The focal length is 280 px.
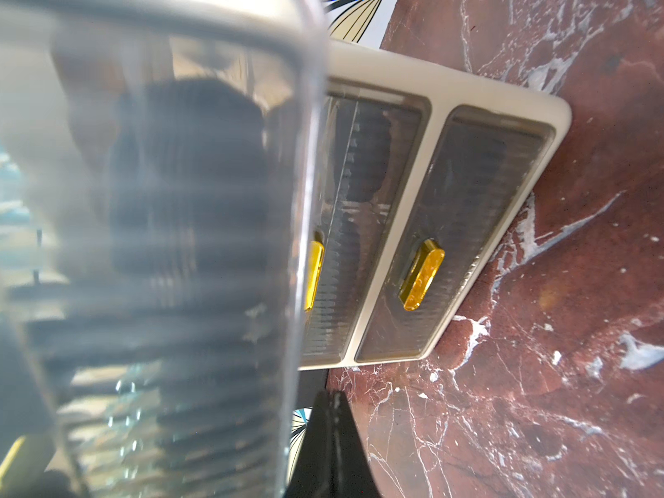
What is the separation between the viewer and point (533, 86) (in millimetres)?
175

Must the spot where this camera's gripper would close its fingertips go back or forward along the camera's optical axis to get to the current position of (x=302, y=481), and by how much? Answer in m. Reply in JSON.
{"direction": "back", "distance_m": 0.035}

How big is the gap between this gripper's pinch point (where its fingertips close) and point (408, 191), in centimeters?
10.5

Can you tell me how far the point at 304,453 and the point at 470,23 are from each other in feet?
0.964

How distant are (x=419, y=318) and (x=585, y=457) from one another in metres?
0.108

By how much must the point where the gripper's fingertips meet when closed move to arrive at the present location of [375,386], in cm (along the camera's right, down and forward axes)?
(5.8, 12.0, 27.6)

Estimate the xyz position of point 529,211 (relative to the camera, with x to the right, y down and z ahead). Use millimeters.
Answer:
(123, -22, 175)

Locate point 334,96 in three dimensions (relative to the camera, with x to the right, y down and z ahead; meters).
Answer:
(0.001, -0.061, 0.120)

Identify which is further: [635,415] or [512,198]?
[512,198]

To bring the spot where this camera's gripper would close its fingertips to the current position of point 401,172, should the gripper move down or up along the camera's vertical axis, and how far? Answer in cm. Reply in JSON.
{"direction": "up", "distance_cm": 8.7}

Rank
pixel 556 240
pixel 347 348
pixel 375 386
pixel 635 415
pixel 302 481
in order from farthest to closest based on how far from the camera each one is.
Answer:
pixel 375 386 > pixel 347 348 > pixel 556 240 > pixel 635 415 > pixel 302 481

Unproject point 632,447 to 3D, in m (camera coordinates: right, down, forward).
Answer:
(0.134, 0.082, 0.128)

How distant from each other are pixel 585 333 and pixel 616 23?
143 millimetres

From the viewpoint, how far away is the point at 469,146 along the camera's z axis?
0.144 m

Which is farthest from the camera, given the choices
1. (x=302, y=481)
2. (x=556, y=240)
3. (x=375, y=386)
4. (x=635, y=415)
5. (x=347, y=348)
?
(x=375, y=386)

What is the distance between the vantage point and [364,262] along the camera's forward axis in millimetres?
176

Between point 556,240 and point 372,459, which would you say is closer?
point 556,240

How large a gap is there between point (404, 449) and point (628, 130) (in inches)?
12.20

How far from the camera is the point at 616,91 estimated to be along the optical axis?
0.444 ft

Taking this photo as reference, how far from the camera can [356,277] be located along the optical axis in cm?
18.1

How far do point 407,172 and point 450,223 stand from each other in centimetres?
4.7

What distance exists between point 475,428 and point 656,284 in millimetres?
147

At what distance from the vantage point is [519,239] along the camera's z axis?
0.596ft

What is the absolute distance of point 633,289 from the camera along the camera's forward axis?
128mm

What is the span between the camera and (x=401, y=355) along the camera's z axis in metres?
0.246

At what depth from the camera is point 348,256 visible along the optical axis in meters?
0.170

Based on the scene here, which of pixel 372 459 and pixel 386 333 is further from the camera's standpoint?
pixel 372 459
